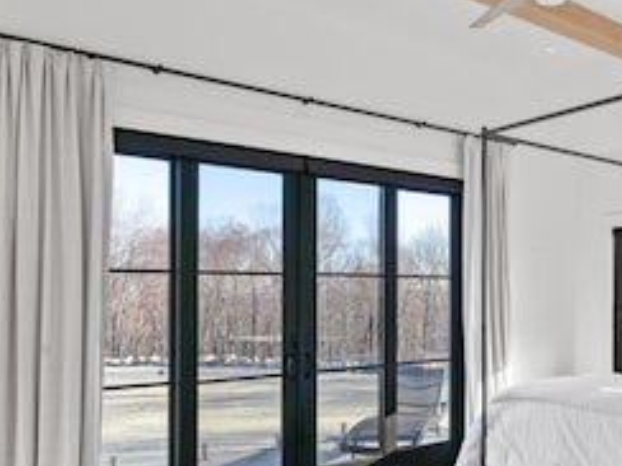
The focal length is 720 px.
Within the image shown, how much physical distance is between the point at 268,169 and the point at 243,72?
1.83ft

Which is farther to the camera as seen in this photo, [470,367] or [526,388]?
[470,367]

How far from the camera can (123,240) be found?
4.18m

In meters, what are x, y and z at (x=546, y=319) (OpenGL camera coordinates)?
(1.94, -0.71, -5.62)

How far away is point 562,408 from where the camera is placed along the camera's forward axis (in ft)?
9.99

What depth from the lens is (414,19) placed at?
4.16 m

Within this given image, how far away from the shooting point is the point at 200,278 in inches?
169

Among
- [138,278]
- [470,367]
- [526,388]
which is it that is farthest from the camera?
[470,367]

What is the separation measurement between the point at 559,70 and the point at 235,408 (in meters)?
3.06

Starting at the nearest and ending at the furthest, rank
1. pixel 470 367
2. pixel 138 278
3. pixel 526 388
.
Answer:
1. pixel 526 388
2. pixel 138 278
3. pixel 470 367

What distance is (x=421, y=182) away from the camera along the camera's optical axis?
16.6ft

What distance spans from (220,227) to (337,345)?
106 centimetres

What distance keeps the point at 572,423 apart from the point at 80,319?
2.40 meters

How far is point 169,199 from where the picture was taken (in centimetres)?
429

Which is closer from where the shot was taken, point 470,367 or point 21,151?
point 21,151

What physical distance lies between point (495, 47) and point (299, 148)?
1.38 metres

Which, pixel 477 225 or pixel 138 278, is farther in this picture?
pixel 477 225

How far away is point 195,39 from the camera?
4.13 meters

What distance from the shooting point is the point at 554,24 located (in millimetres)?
3882

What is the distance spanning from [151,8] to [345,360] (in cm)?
229

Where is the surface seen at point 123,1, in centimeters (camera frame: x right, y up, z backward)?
(-81, 108, -389)

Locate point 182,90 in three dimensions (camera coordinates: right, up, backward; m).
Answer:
(-0.62, 0.75, -4.27)

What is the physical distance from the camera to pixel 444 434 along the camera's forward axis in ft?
16.8
